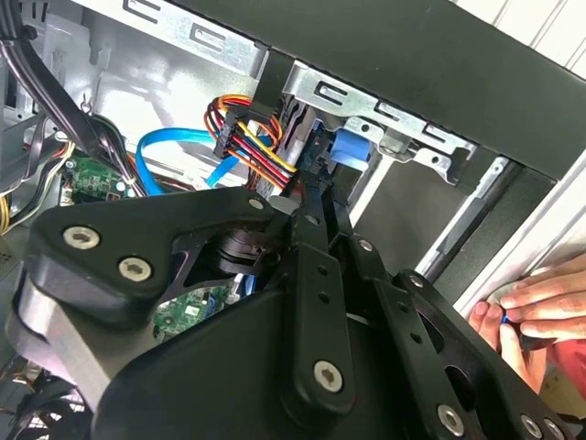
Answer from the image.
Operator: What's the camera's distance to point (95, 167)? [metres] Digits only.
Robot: 0.303
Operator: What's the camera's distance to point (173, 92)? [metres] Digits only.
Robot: 0.292
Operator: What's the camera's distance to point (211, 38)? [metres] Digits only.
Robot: 0.123
